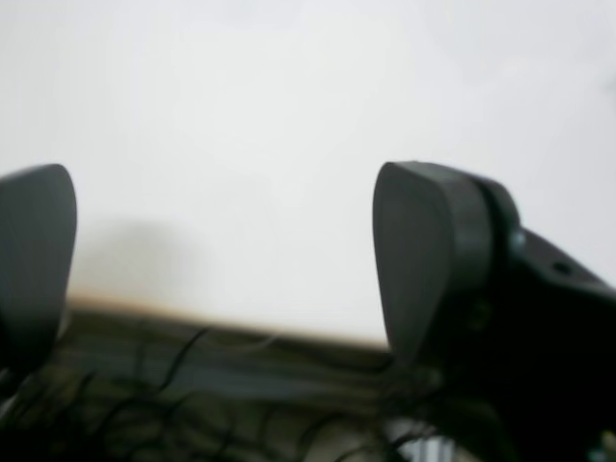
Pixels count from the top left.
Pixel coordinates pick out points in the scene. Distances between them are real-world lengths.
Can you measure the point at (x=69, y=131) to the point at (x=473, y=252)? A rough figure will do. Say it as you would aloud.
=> One hundred sixty-seven millimetres.
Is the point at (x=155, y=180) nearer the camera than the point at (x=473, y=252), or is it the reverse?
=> The point at (x=473, y=252).
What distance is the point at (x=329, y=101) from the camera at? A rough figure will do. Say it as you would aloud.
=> One hundred eighty-five millimetres.
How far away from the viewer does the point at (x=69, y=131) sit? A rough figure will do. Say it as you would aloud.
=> One hundred eighty-two millimetres.
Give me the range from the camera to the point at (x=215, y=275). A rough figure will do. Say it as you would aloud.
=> One hundred seventy-six millimetres.
